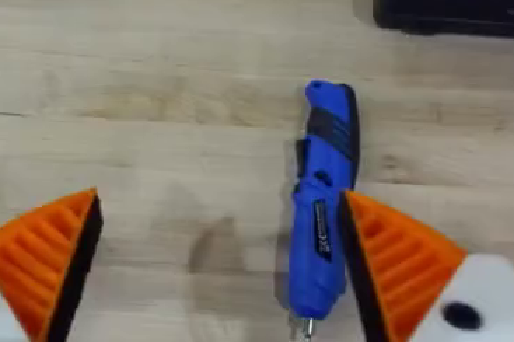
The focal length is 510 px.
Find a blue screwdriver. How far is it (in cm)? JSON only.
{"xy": [328, 150], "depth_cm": 43.3}
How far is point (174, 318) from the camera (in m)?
0.453
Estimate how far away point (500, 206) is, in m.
0.453
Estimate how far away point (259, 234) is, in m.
0.461
